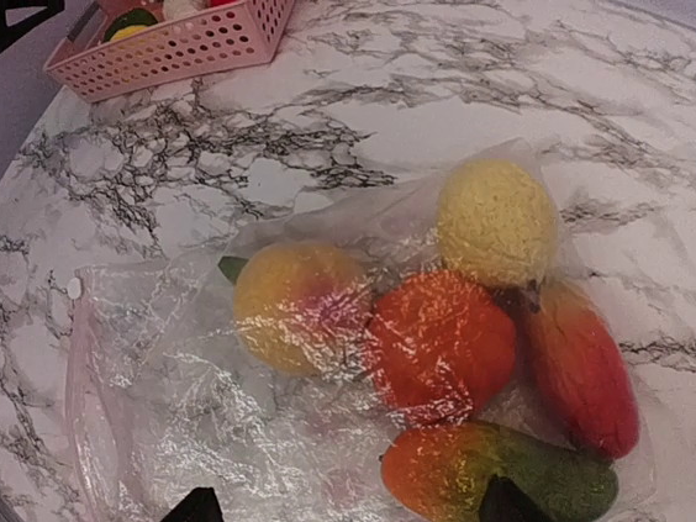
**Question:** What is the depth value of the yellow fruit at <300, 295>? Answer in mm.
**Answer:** It's roughly 204 millimeters from the lens.

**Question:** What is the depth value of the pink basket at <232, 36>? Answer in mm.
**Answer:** It's roughly 342 millimeters from the lens.

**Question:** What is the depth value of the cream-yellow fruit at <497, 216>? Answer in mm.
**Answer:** It's roughly 194 millimeters from the lens.

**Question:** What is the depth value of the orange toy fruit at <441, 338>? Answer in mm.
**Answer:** It's roughly 196 millimeters from the lens.

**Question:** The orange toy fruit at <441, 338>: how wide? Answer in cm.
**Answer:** 7.2 centimeters or so.

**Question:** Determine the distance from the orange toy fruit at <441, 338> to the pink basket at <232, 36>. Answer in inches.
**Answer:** Roughly 13.2 inches in a straight line.

